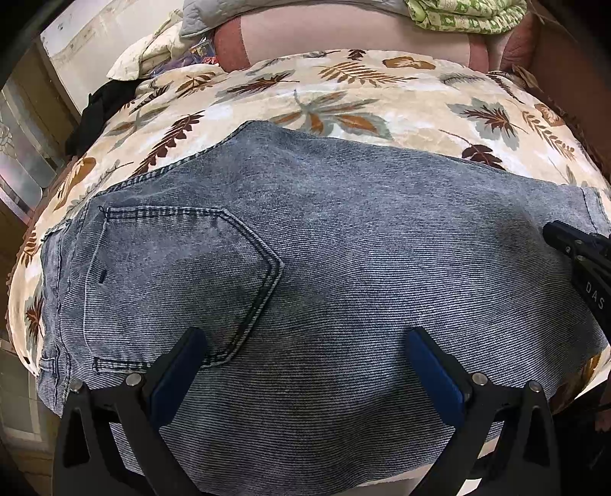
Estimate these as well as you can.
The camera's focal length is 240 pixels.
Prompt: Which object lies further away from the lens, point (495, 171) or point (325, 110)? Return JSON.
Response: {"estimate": "point (325, 110)"}

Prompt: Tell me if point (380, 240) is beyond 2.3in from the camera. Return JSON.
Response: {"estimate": true}

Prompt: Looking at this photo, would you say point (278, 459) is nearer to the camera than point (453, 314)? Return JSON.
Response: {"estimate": true}

